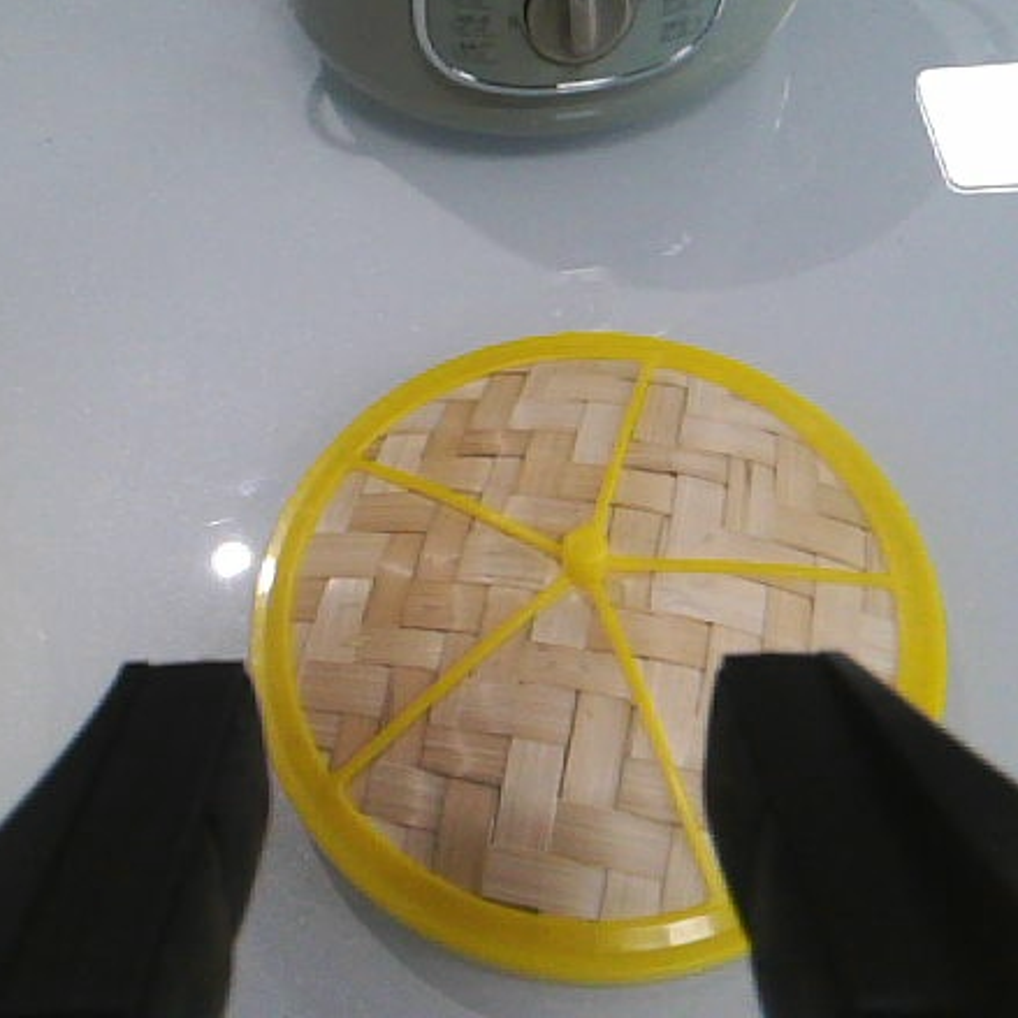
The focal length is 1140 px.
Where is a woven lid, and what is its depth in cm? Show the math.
Pixel: (518, 571)
Edge pixels: (375, 898), (785, 390)
Size in the image = sqrt((785 - 375)^2 + (898 - 390)^2) = 653 px
True size ≈ 22.0 cm
Distance from the camera = focal length * true size / size in the image = 1140 * 22.0 / 653 = 38.4 cm
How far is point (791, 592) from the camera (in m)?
0.354
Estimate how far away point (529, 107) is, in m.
0.476
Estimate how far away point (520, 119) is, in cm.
48.5
